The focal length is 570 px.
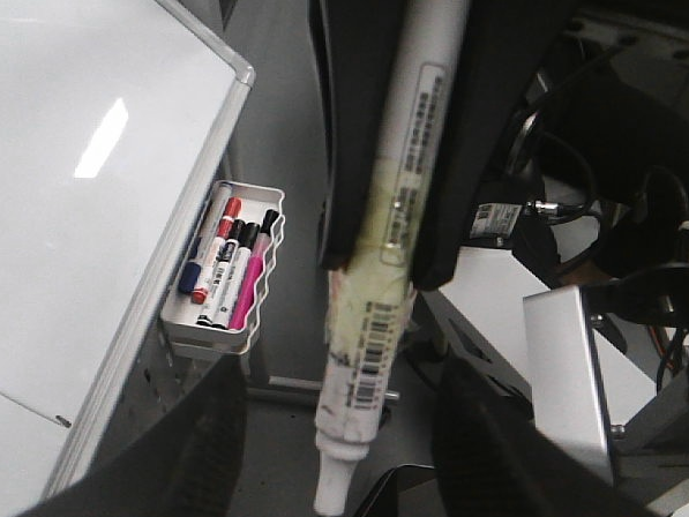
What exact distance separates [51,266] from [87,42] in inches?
7.48

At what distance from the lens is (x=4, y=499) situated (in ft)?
0.977

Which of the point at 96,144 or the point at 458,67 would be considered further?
the point at 96,144

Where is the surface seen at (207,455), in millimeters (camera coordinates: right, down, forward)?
(-21, 30, 88)

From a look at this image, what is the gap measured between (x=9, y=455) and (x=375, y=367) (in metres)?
0.296

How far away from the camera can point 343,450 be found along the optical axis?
3.58 inches

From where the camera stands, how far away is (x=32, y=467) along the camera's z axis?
1.026 feet

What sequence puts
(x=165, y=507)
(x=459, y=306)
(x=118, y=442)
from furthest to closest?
1. (x=459, y=306)
2. (x=118, y=442)
3. (x=165, y=507)

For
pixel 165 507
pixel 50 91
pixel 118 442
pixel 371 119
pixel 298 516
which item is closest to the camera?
pixel 165 507

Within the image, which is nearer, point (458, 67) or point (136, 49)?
point (458, 67)

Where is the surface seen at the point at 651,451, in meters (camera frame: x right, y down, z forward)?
(0.102, 0.064, 0.194)

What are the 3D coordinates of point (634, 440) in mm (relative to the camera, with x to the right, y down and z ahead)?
(101, 63, 203)

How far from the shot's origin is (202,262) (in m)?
0.599

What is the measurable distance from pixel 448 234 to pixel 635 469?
150 mm

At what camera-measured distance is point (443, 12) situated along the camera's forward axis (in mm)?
84

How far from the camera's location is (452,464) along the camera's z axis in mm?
102

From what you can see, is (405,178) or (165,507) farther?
(405,178)

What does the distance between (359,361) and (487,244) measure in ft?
1.569

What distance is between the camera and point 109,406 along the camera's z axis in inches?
13.70

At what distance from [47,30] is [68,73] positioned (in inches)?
1.37

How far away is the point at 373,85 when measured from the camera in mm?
87

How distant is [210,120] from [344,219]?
45.4cm

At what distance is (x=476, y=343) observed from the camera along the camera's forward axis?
54.6cm
